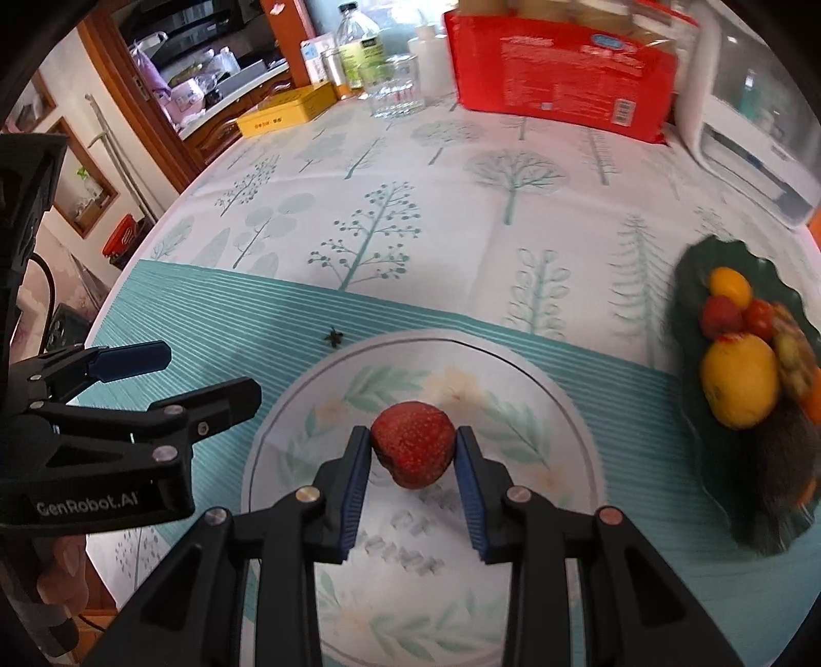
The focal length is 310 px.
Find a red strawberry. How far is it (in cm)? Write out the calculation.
Location: (411, 436)
Opposite edges: (389, 407), (441, 475)
Size in the image = √((441 - 389)² + (475 - 407)²) = 86 px
True size ≈ 3.3 cm
Depth = focal length · true size / size in the image = 310 · 3.3 / 86 = 11.9 cm
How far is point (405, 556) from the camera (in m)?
0.132
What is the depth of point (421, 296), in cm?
19.6
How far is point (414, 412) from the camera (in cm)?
11.5
